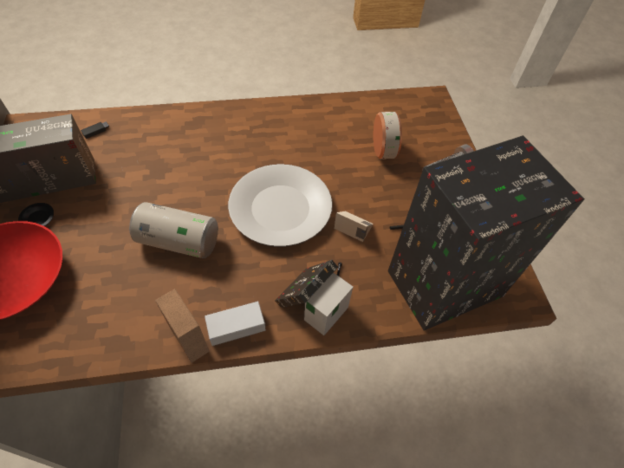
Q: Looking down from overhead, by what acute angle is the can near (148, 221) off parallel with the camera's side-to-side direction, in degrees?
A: 14
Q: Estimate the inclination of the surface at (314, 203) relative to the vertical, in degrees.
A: 67
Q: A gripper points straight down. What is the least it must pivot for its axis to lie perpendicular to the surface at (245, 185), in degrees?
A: 20
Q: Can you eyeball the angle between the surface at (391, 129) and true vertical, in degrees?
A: 58
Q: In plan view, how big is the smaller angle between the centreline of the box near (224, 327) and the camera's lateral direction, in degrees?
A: 18
